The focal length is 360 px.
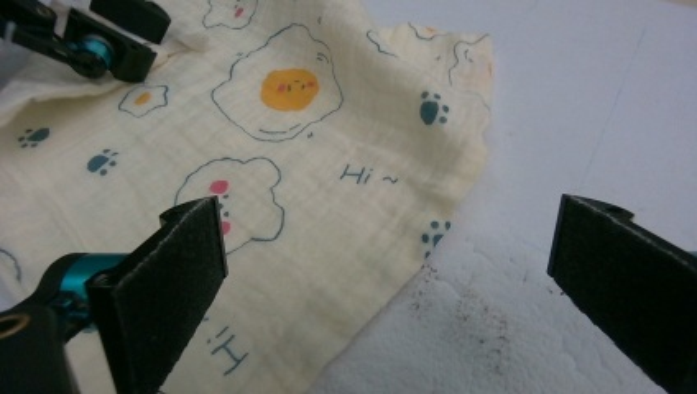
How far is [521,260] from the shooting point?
0.461 feet

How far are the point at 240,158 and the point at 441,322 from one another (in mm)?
118

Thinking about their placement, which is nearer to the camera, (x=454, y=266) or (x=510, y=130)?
(x=454, y=266)

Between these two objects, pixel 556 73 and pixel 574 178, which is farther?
pixel 556 73

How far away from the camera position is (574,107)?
19.2 cm

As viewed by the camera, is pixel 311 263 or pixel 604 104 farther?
pixel 604 104

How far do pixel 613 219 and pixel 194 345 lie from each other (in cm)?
12.9

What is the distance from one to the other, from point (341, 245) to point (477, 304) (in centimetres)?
5.6

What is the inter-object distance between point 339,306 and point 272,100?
0.124 metres

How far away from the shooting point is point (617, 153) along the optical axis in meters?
0.172

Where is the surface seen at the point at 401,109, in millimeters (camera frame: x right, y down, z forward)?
(27, -44, 177)

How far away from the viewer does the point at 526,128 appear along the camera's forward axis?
0.183 m

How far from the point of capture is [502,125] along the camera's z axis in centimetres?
18.5

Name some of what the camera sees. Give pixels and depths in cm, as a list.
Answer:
- cloth [329, 179]: 16.7 cm

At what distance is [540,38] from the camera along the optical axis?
0.231 m

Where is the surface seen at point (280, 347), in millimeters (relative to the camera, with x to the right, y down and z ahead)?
(-23, 52, 124)

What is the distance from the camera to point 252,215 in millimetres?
156

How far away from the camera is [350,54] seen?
0.191m
